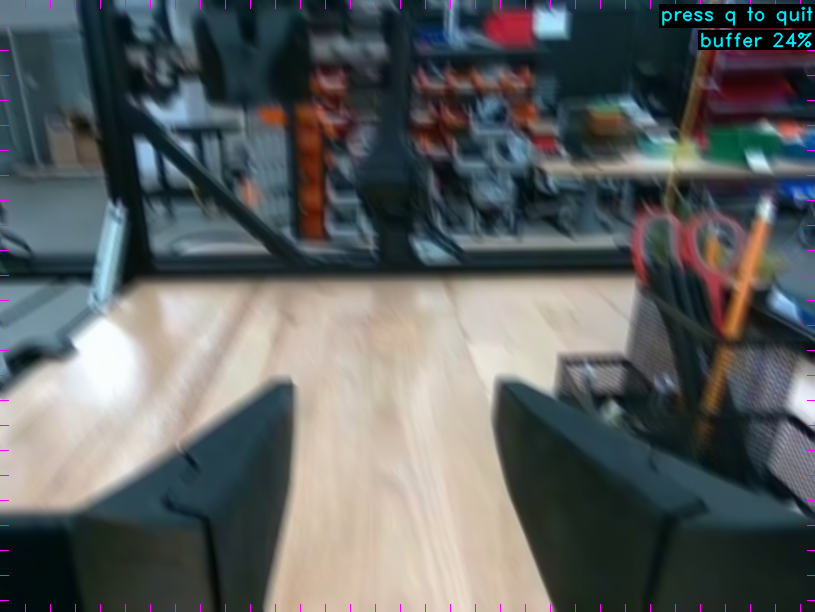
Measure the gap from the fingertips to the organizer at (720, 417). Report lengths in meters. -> 0.309 m
